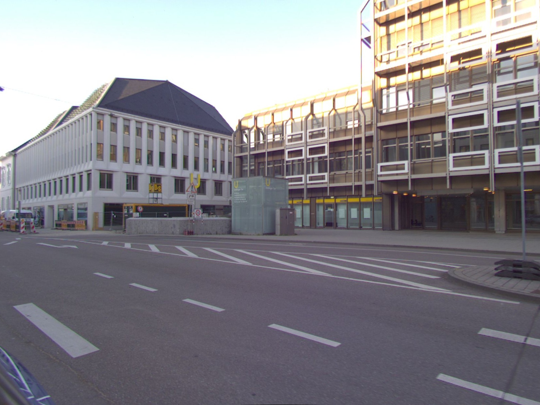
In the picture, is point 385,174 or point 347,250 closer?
point 347,250

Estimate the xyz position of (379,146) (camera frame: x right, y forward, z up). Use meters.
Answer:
(8.60, 25.97, 4.25)

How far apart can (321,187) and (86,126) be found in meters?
28.2

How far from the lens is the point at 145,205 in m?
41.7

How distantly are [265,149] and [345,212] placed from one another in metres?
10.7

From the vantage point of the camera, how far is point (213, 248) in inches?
574

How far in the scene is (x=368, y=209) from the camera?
2949 cm

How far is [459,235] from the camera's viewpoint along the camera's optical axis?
22648mm

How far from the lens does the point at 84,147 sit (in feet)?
130

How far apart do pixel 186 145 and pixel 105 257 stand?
1442 inches

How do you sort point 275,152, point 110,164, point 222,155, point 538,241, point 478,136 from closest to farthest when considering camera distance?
point 538,241 → point 478,136 → point 275,152 → point 110,164 → point 222,155

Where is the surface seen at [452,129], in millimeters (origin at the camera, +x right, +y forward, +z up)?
(12073, 21848, 4711)

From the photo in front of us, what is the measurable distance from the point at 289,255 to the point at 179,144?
3715 centimetres

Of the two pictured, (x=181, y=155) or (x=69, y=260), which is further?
(x=181, y=155)

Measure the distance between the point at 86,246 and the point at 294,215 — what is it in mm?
13524

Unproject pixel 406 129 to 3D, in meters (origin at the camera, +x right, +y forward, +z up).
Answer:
(10.19, 24.73, 5.31)

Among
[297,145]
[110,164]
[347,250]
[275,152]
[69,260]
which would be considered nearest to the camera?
[69,260]

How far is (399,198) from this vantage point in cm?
2810

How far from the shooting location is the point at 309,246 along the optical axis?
1596 centimetres

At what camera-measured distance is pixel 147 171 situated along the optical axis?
4203cm

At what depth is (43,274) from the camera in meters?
8.36

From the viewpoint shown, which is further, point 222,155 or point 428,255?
point 222,155

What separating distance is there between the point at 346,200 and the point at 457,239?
36.6 feet
